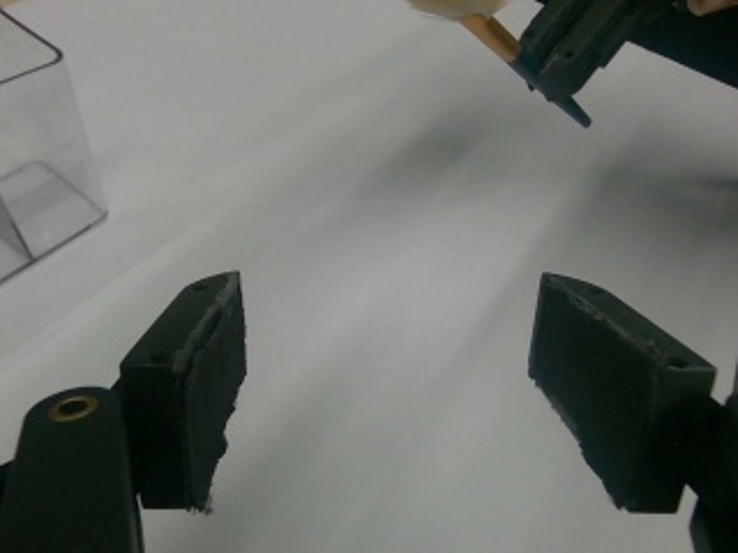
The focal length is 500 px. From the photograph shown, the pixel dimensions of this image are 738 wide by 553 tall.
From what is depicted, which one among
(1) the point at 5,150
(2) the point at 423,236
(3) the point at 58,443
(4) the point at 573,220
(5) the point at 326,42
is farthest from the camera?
(5) the point at 326,42

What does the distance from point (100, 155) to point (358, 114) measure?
16.0cm

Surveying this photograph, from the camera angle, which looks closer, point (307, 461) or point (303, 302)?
point (307, 461)

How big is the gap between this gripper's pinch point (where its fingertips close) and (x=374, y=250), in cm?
15.5

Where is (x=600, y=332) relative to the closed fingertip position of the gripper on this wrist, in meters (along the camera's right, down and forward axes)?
(0.033, 0.002, -0.031)

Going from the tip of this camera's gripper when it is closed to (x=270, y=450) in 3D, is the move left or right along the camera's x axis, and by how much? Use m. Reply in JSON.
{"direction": "left", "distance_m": 0.043}

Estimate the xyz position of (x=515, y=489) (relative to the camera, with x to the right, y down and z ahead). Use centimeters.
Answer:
(6.0, 8.8, 20.8)

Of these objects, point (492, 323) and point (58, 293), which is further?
point (492, 323)

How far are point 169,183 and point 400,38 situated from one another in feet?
0.77

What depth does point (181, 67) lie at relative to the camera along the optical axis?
0.32 metres

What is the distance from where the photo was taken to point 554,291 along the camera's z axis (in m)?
0.10

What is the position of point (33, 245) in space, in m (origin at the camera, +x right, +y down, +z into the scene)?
(-0.149, -0.014, 0.214)

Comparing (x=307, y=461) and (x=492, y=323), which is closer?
(x=307, y=461)

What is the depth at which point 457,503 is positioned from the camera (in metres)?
0.20

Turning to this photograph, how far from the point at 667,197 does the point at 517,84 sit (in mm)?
137

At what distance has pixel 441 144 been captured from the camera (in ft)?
1.08

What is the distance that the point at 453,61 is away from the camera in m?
0.39

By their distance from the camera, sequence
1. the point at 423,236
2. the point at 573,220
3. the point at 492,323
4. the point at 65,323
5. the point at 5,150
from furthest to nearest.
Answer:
the point at 573,220, the point at 423,236, the point at 492,323, the point at 65,323, the point at 5,150

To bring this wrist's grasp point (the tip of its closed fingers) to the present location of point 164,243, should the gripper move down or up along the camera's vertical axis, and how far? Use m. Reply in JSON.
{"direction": "up", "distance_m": 0.024}

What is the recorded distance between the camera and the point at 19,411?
0.18 metres

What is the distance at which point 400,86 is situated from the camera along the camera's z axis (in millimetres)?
359

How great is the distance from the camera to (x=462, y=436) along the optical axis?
0.711 ft

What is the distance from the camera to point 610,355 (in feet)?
0.26

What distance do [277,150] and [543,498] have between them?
226mm

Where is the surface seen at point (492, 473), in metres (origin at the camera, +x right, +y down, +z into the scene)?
(0.051, 0.082, 0.210)

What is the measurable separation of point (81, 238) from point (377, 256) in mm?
146

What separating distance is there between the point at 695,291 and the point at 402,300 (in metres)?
0.18
